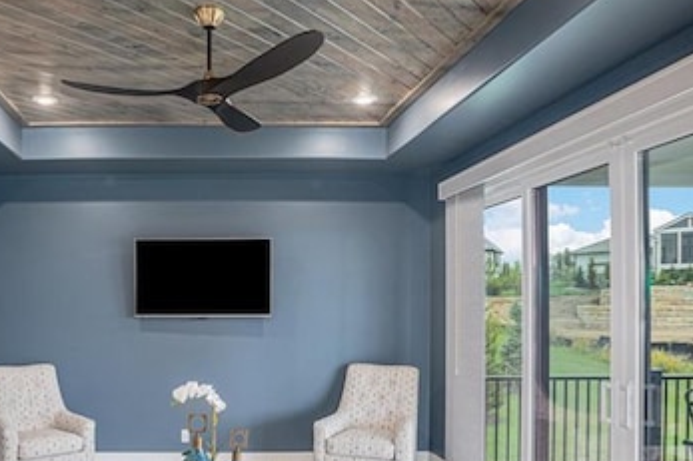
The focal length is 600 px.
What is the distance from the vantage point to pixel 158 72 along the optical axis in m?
3.73

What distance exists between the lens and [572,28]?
294cm

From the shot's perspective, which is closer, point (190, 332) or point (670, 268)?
point (670, 268)

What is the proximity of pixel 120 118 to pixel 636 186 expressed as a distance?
3.45 m

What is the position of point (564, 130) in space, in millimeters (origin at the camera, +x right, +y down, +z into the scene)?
(1162, -527, 3746)

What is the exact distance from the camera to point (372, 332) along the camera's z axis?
219 inches

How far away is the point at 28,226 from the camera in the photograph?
16.6 feet

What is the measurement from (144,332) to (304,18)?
10.4 ft

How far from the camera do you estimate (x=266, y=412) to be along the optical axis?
17.2ft

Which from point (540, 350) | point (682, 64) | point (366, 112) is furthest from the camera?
point (366, 112)

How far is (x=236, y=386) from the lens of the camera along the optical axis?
5.22 meters

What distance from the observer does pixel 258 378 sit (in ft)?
17.3

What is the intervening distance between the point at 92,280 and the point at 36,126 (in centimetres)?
140

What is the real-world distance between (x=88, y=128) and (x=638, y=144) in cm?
373

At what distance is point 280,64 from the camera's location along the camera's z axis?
8.94 ft

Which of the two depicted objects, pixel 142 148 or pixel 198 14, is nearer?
pixel 198 14

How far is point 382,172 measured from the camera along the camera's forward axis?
566 centimetres

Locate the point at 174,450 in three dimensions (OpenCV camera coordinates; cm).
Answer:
(-153, 197, 503)

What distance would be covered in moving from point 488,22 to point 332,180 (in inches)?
96.3

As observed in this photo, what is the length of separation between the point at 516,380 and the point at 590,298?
92cm

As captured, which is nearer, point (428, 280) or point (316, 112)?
point (316, 112)

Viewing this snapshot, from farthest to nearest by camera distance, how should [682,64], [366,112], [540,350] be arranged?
[366,112] → [540,350] → [682,64]

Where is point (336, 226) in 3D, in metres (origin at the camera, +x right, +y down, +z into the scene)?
(-0.12, -0.02, 5.60)
